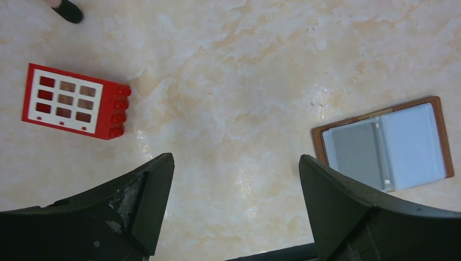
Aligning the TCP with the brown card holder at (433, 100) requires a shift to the right.
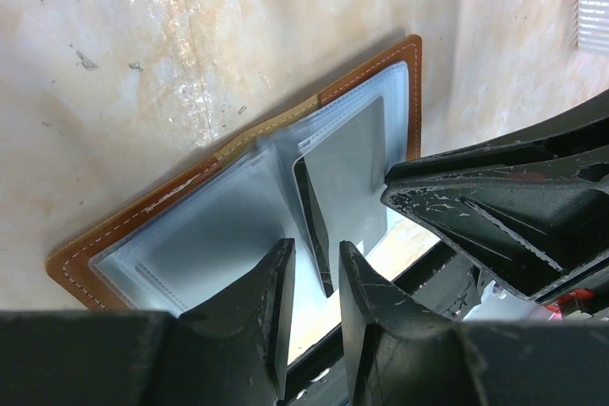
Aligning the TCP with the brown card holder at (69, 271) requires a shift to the left.
